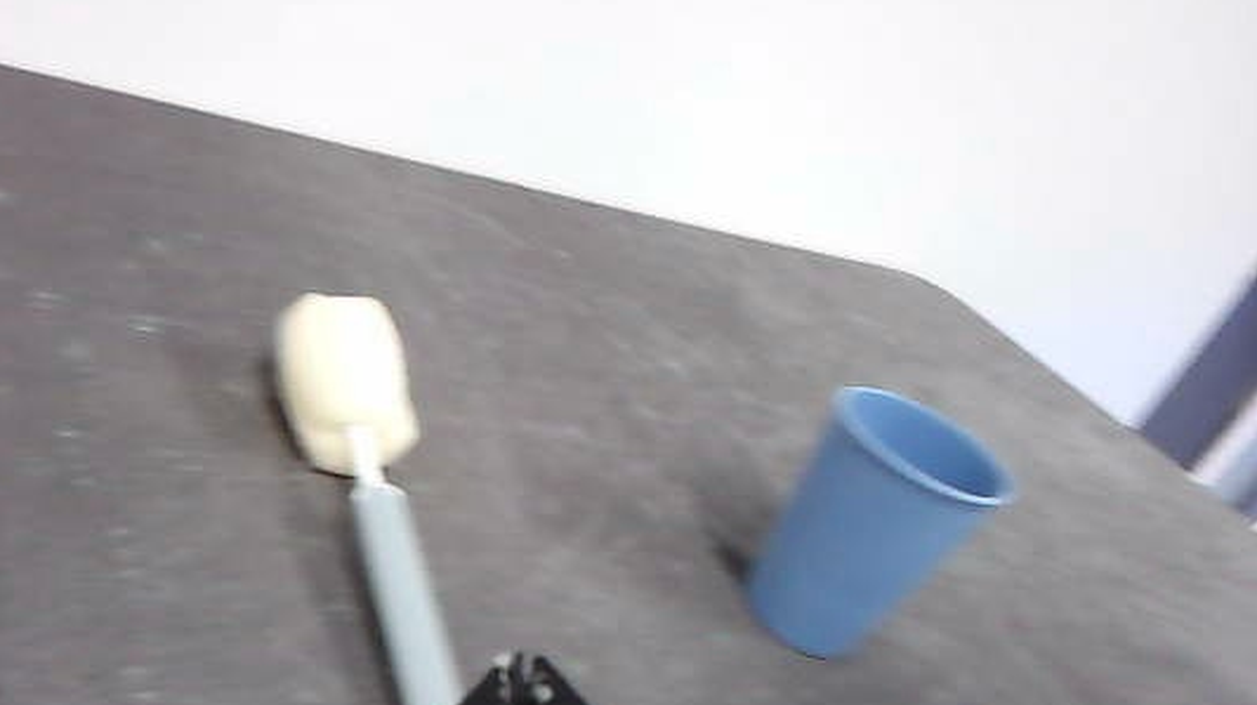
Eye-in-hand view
Which side of the image, right or left, is farther from the cup?
=> left
Which thirds line could the cup reach without crossing the centre of the frame: left or right?
=> right
